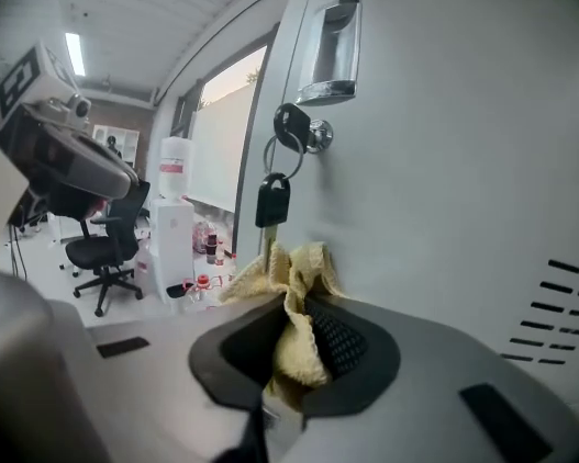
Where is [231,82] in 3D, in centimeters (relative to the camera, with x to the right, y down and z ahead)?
(-73.5, -174.8, 149.4)

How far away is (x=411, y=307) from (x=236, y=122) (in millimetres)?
1844

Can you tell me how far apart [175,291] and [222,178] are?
3.688 feet

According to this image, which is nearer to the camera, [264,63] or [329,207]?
[329,207]

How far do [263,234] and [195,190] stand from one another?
2.378 meters

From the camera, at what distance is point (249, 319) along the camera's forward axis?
0.074 m

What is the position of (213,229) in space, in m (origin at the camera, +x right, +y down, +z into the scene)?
(-0.671, -0.007, 1.420)

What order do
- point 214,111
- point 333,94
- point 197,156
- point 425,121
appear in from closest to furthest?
point 425,121
point 333,94
point 214,111
point 197,156

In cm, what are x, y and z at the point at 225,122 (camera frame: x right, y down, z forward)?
(-71.2, -116.5, 153.1)

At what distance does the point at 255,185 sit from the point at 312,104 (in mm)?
72

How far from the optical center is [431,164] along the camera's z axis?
5.7 centimetres

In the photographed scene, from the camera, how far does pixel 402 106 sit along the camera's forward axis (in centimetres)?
5.8

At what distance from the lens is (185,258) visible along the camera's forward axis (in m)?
1.240

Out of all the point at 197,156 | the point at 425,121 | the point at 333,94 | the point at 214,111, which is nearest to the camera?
the point at 425,121

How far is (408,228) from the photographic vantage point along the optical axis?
68 millimetres

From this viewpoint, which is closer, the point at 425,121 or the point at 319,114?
the point at 425,121

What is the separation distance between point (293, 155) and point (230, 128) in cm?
181.4

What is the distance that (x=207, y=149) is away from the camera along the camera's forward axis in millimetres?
1795

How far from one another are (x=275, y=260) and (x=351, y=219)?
0.190 ft

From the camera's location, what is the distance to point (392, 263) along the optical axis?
0.243 ft

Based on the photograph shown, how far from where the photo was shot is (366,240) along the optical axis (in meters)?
0.081

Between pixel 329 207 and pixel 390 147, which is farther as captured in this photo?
pixel 329 207

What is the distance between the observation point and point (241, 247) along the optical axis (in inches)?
5.72
